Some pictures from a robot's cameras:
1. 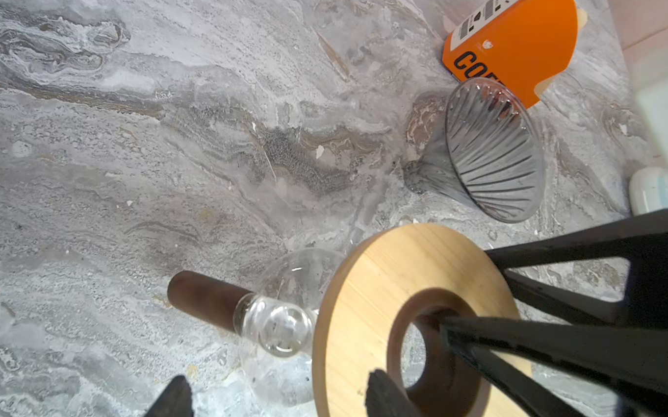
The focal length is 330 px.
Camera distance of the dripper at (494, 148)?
Maybe 32.1 cm.
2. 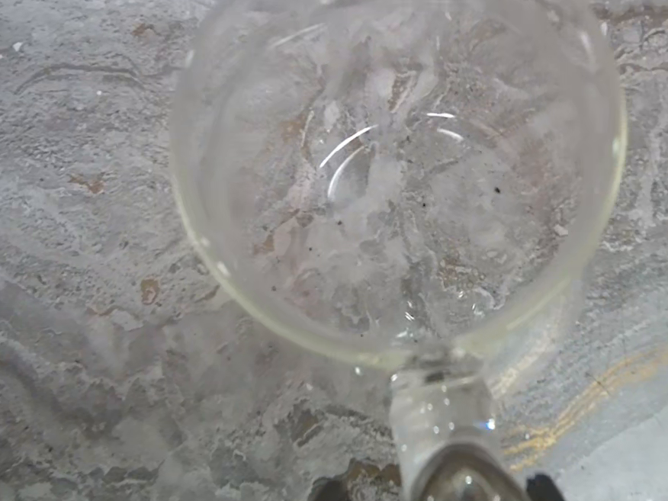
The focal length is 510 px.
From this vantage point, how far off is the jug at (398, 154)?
Depth: 19.7 cm.
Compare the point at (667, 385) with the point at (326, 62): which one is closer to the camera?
Going with the point at (667, 385).
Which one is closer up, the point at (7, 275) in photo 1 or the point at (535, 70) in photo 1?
The point at (7, 275) in photo 1, it seems.
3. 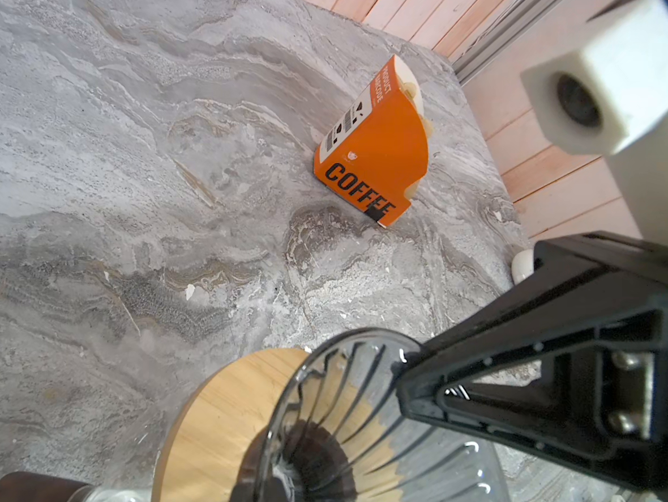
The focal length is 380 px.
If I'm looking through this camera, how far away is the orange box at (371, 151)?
Maybe 40.3 cm.
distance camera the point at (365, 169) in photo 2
Roughly 19.9 cm.
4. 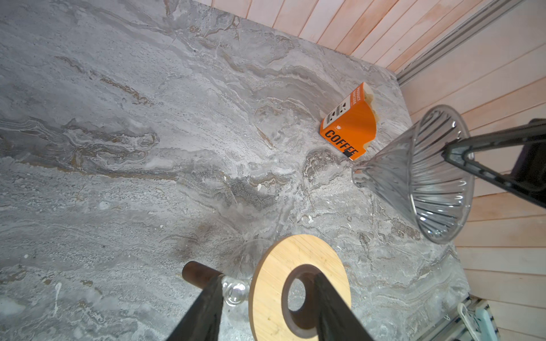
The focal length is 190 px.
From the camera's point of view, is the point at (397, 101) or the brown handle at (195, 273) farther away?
Looks like the point at (397, 101).
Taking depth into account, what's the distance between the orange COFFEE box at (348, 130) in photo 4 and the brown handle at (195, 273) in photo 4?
Looks like 37.2 cm.
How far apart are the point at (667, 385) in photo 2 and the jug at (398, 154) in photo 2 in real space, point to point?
I'd say 12.6 cm.
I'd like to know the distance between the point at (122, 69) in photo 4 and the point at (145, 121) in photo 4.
The distance is about 8.6 cm.
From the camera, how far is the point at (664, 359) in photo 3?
Maybe 13.2 cm.
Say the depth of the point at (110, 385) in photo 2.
Approximately 20.8 cm.
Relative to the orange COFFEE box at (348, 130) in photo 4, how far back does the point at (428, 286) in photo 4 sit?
6.9 cm.
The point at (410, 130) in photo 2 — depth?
Depth: 19.7 cm.
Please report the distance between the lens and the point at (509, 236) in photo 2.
Maybe 18.3 cm.
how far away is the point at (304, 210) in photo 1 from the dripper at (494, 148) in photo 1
About 17.8 cm, straight-line.
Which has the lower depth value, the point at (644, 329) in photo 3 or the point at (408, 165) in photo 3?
The point at (644, 329) in photo 3 is nearer the lens.
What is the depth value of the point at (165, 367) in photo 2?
Looks like 20.4 cm.
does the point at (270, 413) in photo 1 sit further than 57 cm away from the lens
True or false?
false
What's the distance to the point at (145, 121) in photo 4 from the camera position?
The point at (145, 121) in photo 4 sits about 29.0 cm away.
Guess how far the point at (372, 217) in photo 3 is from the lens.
46.9 cm from the camera.
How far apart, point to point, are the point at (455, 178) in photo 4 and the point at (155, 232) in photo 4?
roughly 35.4 cm
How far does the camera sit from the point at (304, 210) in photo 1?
About 27.8 cm.
